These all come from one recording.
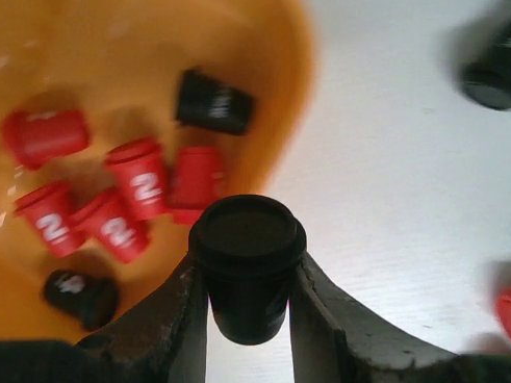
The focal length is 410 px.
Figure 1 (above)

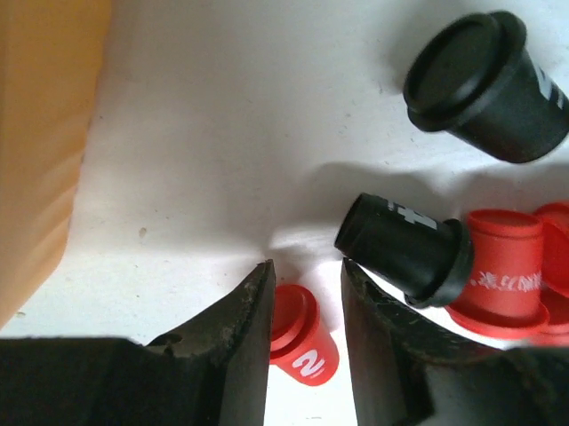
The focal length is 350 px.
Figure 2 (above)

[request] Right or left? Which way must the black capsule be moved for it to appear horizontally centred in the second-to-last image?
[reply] right
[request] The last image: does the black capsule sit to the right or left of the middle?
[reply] right
